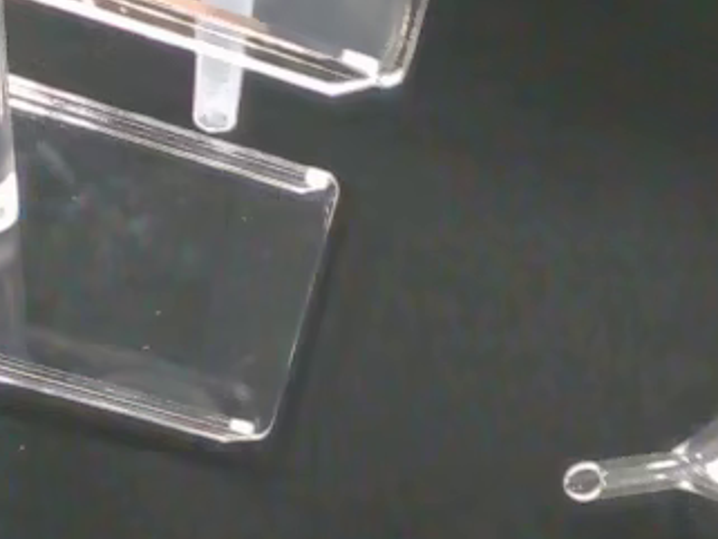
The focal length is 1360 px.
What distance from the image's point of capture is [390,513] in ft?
1.317

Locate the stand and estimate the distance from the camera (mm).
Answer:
[148, 247], 420 mm

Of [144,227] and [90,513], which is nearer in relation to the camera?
[90,513]

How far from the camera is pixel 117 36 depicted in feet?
1.470

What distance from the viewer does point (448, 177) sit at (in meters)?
0.452

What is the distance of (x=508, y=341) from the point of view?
0.432m

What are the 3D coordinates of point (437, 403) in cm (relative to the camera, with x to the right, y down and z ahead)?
(2.4, 4.1, 41.8)

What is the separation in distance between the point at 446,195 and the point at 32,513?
16.3 cm

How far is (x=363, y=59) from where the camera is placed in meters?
0.242

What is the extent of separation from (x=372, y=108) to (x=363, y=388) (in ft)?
0.326

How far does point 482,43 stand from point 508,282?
0.300ft

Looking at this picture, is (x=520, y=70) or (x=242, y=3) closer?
(x=242, y=3)

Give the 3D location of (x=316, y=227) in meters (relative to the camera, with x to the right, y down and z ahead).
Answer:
(-0.013, -0.014, 0.435)

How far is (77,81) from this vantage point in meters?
0.439

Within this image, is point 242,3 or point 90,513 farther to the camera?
point 90,513

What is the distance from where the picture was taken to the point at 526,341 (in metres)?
0.434

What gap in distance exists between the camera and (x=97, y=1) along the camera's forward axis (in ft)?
0.797

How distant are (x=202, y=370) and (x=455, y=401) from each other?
0.078 m
